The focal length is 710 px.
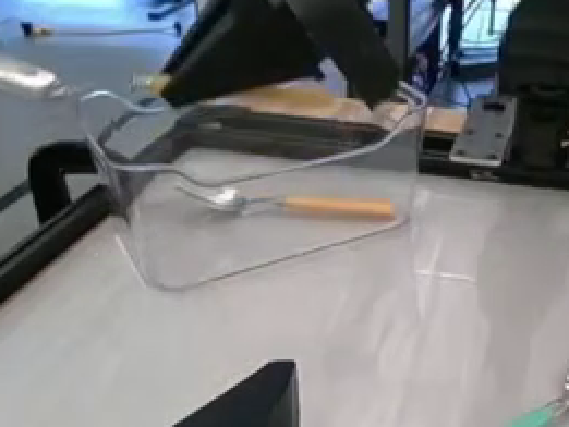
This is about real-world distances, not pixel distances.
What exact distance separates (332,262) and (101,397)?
20.2 cm

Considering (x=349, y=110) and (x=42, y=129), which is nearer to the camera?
(x=349, y=110)

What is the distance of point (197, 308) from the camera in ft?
1.67

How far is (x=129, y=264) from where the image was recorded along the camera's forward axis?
1.855 ft

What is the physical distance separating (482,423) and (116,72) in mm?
3260

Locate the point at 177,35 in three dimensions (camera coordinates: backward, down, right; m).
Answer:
(-3.862, -0.916, -0.538)

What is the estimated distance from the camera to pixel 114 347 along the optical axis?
0.48 m

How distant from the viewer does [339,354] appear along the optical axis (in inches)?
17.93

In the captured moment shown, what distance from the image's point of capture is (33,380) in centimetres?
45.3

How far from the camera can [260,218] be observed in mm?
608

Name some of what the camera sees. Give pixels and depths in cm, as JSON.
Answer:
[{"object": "orange fork", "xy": [282, 201], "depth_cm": 60.8}]

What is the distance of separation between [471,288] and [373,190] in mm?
141

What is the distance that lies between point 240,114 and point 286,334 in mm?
360

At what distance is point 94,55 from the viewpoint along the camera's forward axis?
367.1 cm

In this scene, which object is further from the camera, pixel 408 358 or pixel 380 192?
pixel 380 192

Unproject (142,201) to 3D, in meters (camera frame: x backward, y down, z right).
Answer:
(-0.554, -0.008, -0.105)

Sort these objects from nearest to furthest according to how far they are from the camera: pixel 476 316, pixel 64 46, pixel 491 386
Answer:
pixel 491 386, pixel 476 316, pixel 64 46

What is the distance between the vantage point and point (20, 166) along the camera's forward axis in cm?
273.5
